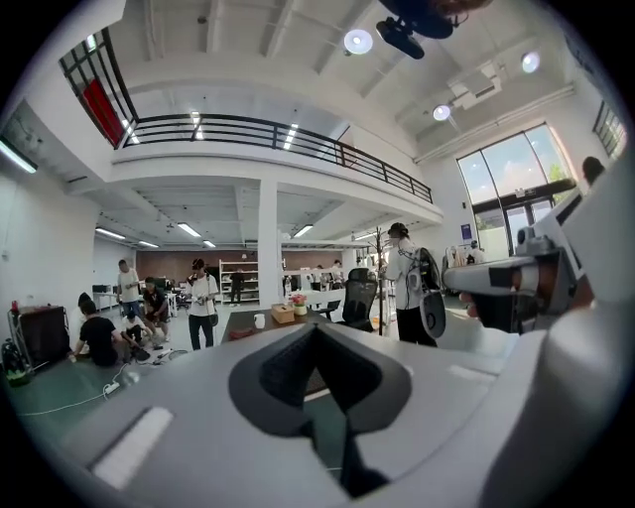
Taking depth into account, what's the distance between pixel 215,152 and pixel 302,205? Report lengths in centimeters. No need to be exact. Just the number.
194
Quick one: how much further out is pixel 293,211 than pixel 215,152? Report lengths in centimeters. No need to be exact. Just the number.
197
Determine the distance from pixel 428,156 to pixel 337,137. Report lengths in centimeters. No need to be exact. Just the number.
315
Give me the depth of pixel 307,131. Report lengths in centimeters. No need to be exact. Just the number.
224
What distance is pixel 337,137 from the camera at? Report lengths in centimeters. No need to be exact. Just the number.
365
